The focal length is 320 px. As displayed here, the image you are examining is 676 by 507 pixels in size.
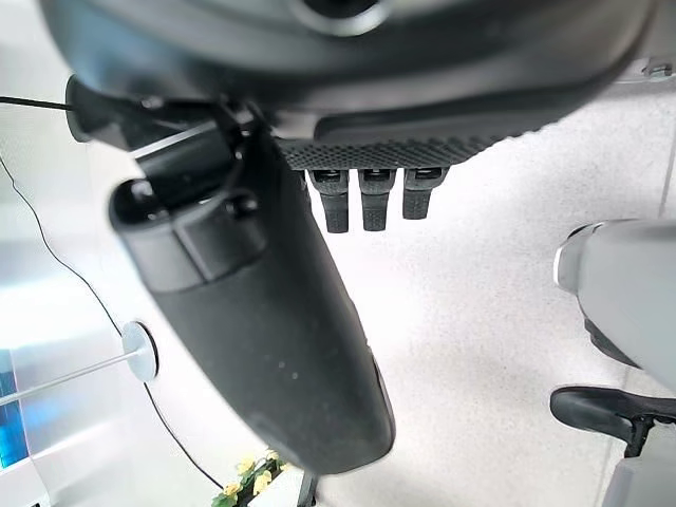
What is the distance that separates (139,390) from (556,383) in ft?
4.606

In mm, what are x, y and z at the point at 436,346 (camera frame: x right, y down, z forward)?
(185, 155, 580)

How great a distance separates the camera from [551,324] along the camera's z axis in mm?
482

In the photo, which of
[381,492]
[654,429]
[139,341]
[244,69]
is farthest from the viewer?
[139,341]

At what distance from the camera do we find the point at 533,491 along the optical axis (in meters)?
0.533

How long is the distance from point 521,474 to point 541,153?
20.76 inches

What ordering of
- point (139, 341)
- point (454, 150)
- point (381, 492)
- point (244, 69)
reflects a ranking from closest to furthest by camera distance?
point (244, 69) → point (454, 150) → point (381, 492) → point (139, 341)

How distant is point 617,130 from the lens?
0.408 metres

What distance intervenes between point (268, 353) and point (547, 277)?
0.527m

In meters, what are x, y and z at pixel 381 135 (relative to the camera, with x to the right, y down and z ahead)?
(0.009, -0.025, 0.063)

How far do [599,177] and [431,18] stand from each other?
1.712 ft

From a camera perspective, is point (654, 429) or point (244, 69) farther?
point (654, 429)

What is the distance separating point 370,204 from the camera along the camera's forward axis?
0.173m

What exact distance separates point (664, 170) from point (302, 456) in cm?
54.8

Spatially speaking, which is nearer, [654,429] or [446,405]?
[654,429]

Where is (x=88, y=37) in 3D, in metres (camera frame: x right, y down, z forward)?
(-0.032, -0.029, 0.040)

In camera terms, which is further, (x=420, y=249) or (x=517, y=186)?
(x=420, y=249)

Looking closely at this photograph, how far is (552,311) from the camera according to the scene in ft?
1.570

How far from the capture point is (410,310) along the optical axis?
596mm

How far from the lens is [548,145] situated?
44.8 cm

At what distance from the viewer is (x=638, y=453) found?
41.2cm

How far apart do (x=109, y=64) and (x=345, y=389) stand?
0.071 meters

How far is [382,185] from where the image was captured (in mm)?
150
